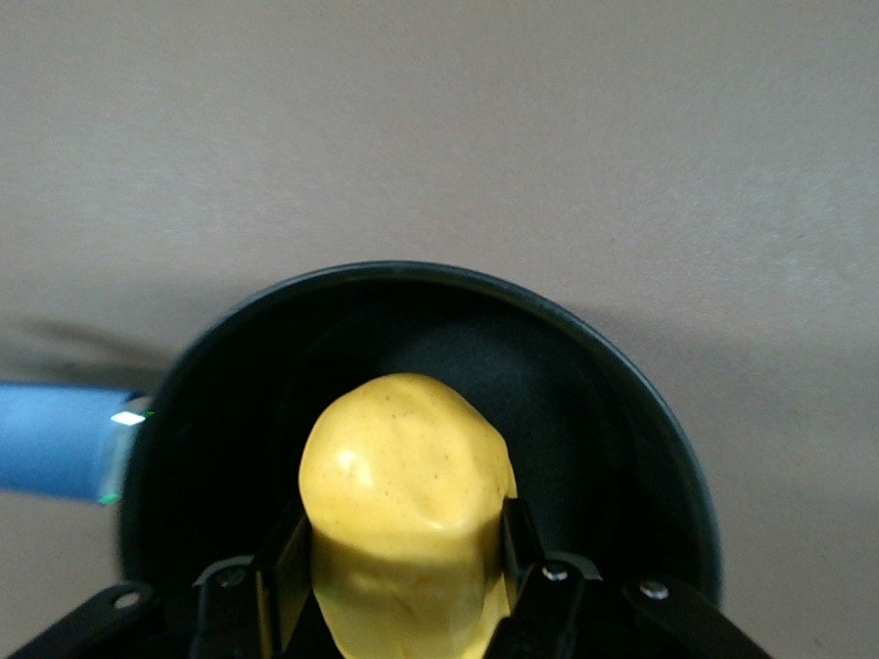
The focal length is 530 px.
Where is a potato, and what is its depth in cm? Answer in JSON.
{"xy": [405, 510], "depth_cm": 13.1}
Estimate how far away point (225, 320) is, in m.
0.144
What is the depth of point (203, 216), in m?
0.234
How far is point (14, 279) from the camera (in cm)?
25.0
